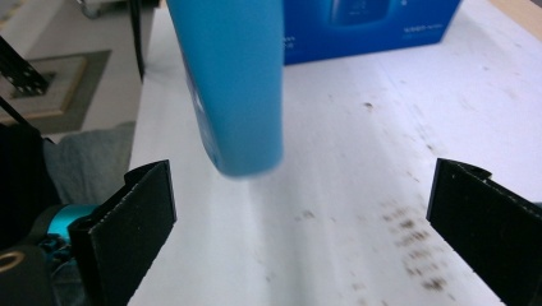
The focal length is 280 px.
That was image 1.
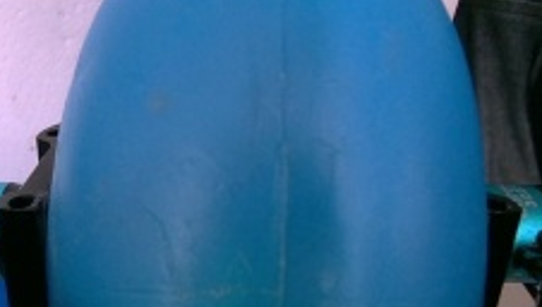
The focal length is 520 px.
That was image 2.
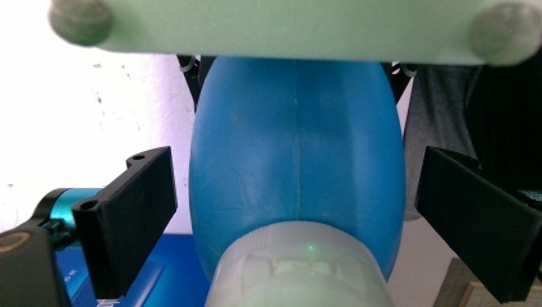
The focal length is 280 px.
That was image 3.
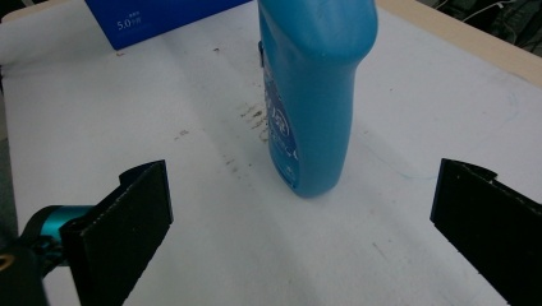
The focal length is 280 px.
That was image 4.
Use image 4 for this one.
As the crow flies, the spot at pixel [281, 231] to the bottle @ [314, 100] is 0.117 m.
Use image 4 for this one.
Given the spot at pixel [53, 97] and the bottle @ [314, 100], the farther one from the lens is the spot at pixel [53, 97].
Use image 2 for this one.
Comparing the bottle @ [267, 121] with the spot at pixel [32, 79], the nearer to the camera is the bottle @ [267, 121].
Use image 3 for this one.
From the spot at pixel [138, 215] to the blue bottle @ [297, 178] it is 0.046 m.
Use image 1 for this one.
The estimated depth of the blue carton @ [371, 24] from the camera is 0.315 m.
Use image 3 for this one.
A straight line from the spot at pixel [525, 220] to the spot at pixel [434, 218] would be 0.029 m long.
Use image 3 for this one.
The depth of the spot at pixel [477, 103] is 0.316 m.
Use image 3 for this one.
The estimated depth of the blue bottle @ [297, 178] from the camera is 0.067 m.
